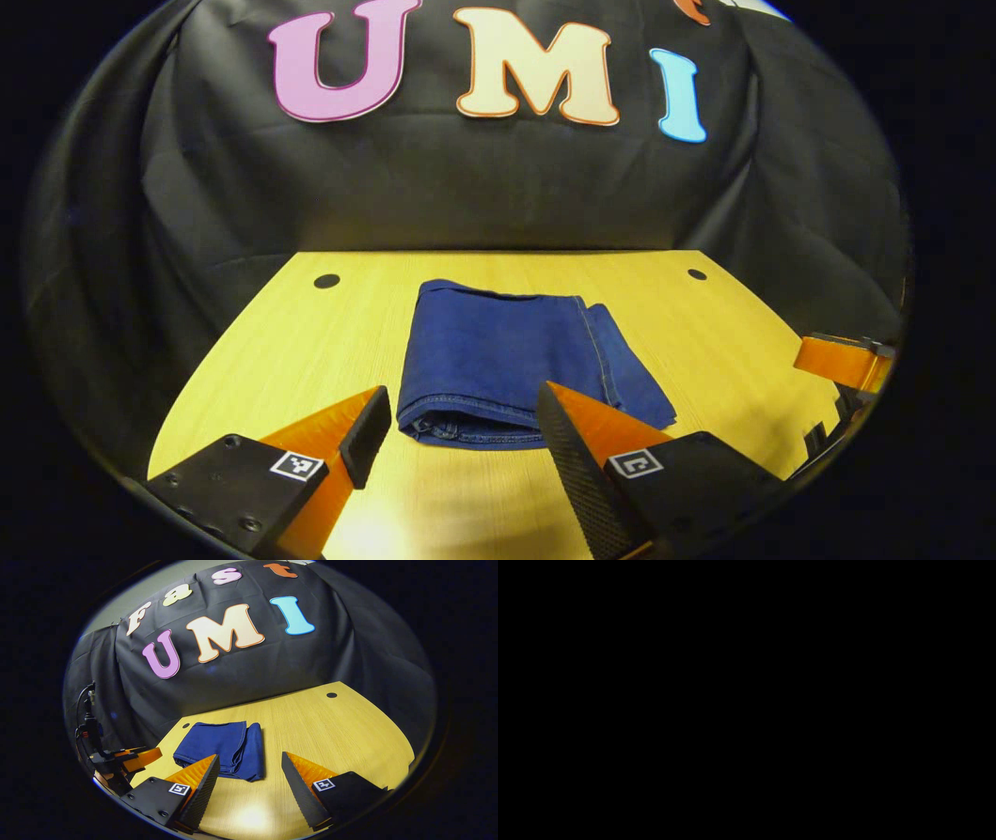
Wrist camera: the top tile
the compact folded stack mid-desk @ (707, 328) camera distance (millimeters) = 427
the spot at pixel (428, 107) depth (from camera) (millimeters) = 398
the spot at pixel (243, 229) observed depth (millimeters) = 481
distance camera to the spot at pixel (521, 159) (millimeters) = 474
